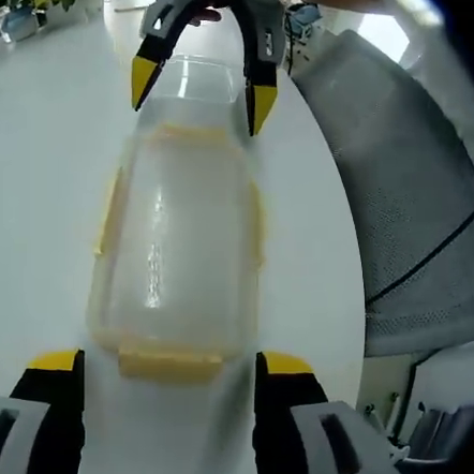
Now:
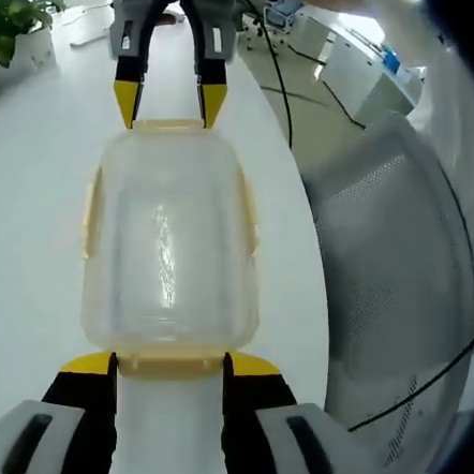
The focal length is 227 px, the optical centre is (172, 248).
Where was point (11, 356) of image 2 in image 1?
[33, 131]
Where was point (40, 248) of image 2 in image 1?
[92, 75]
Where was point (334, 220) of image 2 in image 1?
[318, 99]
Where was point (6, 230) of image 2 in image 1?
[63, 72]
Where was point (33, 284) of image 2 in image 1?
[81, 88]
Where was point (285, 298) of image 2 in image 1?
[285, 116]
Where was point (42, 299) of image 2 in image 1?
[86, 93]
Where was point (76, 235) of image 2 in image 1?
[125, 69]
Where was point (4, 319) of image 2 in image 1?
[41, 110]
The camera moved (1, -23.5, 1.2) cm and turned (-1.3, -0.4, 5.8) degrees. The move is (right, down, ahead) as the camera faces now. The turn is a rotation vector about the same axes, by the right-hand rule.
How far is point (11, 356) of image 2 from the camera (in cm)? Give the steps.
Same point in image 1: (33, 131)
Lens distortion: too large to triangulate
Depth ≈ 17.9 cm
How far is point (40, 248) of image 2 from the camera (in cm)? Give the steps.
Same point in image 1: (92, 75)
Lens distortion: too large to triangulate
Depth ≈ 21.8 cm
